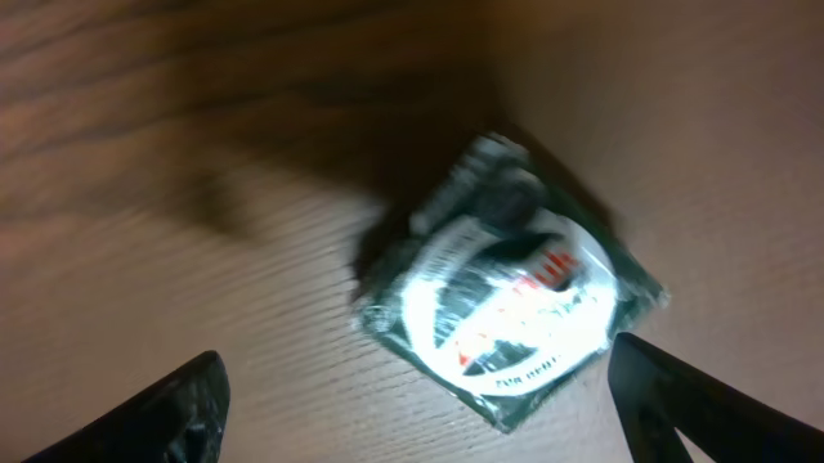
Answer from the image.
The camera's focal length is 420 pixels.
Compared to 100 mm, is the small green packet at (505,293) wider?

no

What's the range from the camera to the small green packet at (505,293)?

The camera is 11.0 cm from the small green packet at (505,293).

